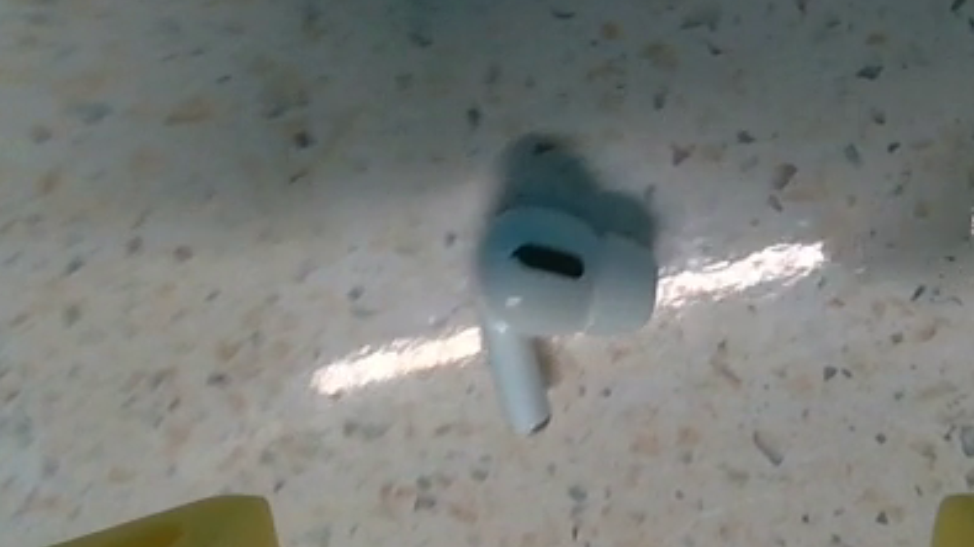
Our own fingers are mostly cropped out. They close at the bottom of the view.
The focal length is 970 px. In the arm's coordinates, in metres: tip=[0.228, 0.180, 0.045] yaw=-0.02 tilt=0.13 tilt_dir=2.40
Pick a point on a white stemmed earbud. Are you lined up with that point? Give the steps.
White stemmed earbud: pixel (563, 279)
Spot straight below the gripper: (628, 348)
Gap right in the image ≈ -0.006 m
Gap up in the image ≈ 0.017 m
Image right, in the arm's axes = (cos(yaw), sin(yaw)) = (cos(-0.02), sin(-0.02)) = (1.000, -0.020)
Image up, in the arm's axes = (-sin(yaw), cos(yaw)) = (0.020, 1.000)
Move = gap right × image right + gap up × image up = -0.006 × (1.000, -0.020) + 0.017 × (0.020, 1.000) = (-0.006, 0.017) m
New position = tip + move = (0.228, 0.180) + (-0.006, 0.017) = (0.222, 0.197) m
Distance to move = √((-0.006)² + 0.017²) = 0.018 m
Lined up (within 0.02 m)? 0.018 < 0.02, so yes
